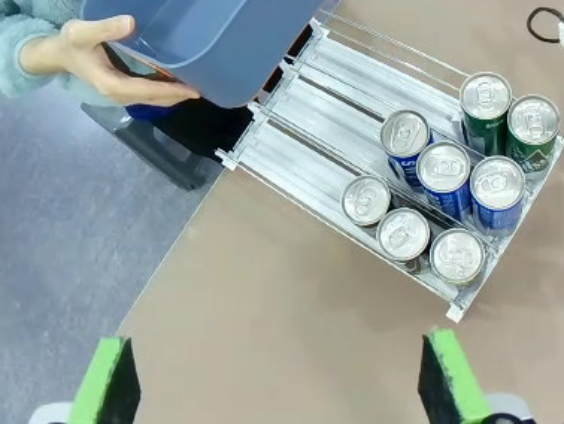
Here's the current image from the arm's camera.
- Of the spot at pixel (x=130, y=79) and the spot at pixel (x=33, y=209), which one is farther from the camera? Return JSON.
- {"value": "spot at pixel (x=33, y=209)"}
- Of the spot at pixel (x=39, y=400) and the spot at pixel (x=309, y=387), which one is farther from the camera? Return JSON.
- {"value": "spot at pixel (x=39, y=400)"}
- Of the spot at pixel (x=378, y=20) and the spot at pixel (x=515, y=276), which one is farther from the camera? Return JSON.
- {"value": "spot at pixel (x=378, y=20)"}
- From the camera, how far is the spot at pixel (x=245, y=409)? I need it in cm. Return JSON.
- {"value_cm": 65}
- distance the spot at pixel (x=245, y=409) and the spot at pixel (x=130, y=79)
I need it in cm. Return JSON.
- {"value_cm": 43}
